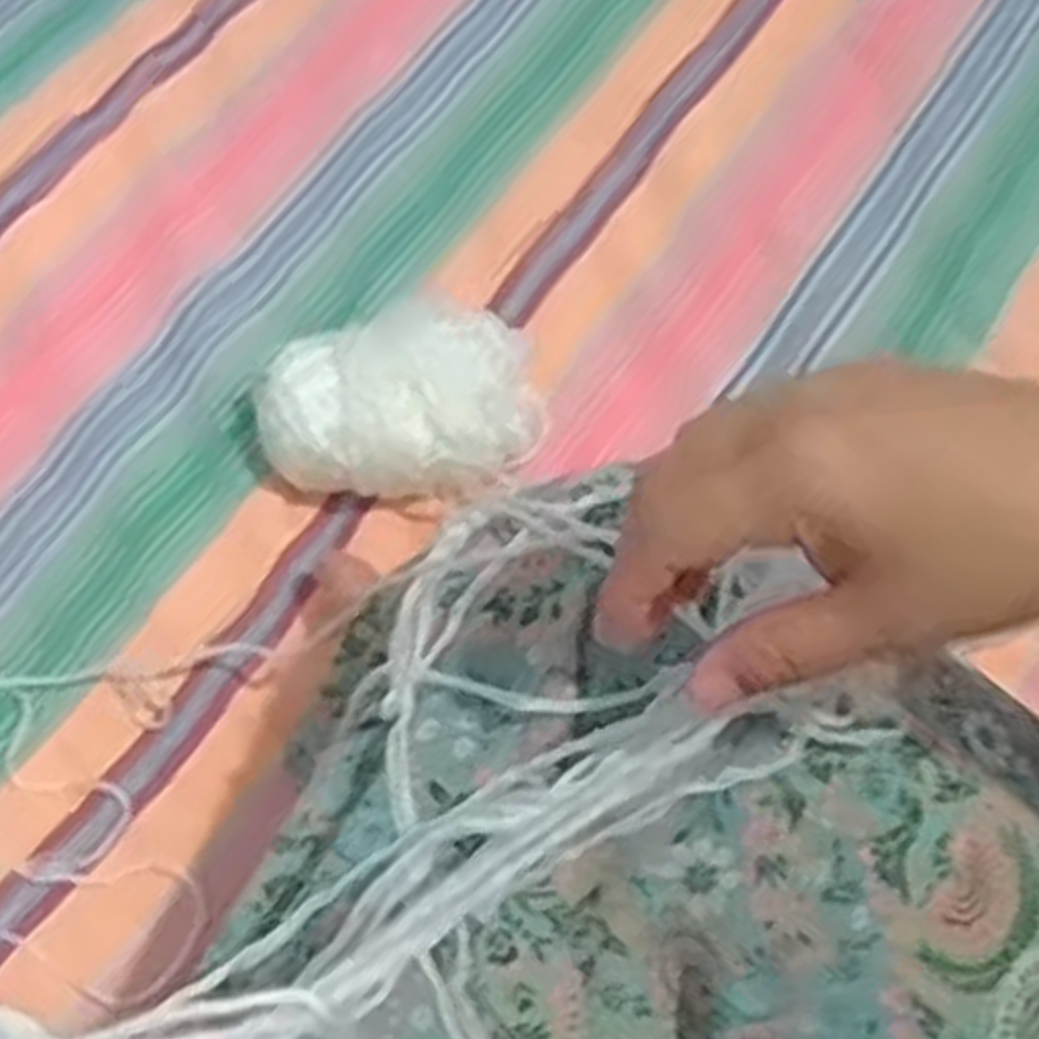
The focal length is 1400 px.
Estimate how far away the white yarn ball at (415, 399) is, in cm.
64.6
